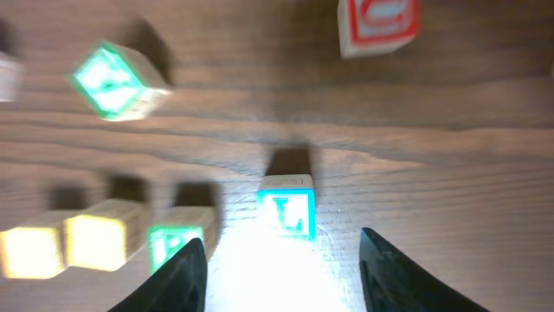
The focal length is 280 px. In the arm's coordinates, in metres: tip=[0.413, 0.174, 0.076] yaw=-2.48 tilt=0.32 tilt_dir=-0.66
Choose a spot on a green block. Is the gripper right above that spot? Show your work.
Green block: pixel (168, 237)
Going straight down, the gripper lands at: (282, 209)
Offset right in the picture ≈ -0.064 m
Offset up in the picture ≈ -0.019 m
Picture right, in the arm's axes = (cos(yaw), sin(yaw)) = (cos(-2.48), sin(-2.48)) = (-0.789, -0.614)
Picture up, in the arm's axes = (-sin(yaw), cos(yaw)) = (0.614, -0.789)
Move = offset right · picture right + offset up · picture up = -0.064 · (-0.789, -0.614) + (-0.019) · (0.614, -0.789) = (0.039, 0.054) m
New position = tip + move = (0.413, 0.174) + (0.039, 0.054) = (0.452, 0.228) m
Length of the move = √(0.039² + 0.054²) = 0.067 m
Lined up (within 0.02 m)? 0.067 ≥ 0.02, so no
